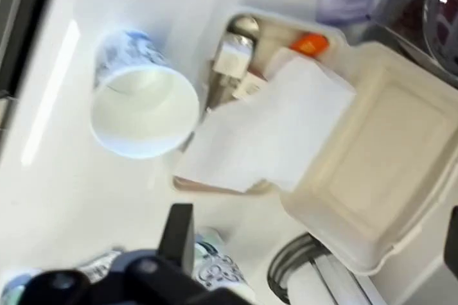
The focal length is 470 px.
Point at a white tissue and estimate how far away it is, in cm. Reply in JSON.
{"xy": [262, 134], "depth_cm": 53.4}
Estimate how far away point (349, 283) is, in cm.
67.6
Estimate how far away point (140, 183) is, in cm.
56.6
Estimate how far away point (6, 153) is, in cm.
49.0
